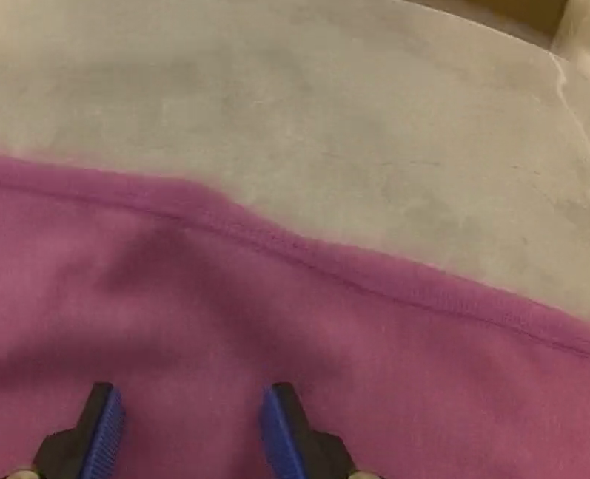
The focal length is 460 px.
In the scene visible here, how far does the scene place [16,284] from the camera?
0.353ft

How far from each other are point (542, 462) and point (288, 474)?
0.083 meters

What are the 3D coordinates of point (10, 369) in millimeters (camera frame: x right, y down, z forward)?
(-70, 33, 95)

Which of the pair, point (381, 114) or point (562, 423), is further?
point (381, 114)

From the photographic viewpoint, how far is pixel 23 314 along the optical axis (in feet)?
0.337

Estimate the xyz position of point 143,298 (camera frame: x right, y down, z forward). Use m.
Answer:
(-0.039, 0.015, 0.113)

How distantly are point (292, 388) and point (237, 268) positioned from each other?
37 millimetres

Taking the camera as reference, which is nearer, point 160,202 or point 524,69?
point 160,202

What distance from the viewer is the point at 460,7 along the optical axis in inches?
46.81

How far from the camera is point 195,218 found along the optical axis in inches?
4.90

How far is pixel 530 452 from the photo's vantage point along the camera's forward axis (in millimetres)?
109

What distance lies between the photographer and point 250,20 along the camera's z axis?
0.690 ft

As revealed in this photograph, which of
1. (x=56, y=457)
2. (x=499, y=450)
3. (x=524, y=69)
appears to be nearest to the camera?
(x=56, y=457)

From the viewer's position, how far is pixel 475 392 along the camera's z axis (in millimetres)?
116

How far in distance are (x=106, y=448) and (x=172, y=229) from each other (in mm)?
63

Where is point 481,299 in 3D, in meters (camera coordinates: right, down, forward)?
(0.056, 0.016, 0.127)

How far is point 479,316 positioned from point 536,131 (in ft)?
0.366

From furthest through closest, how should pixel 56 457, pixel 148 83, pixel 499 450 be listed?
pixel 148 83, pixel 499 450, pixel 56 457

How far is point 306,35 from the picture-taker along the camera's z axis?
0.675 feet

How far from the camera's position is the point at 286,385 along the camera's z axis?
0.100 metres

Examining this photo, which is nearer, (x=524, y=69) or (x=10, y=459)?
(x=10, y=459)

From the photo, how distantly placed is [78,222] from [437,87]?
6.31 inches

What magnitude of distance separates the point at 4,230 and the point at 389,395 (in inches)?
4.70
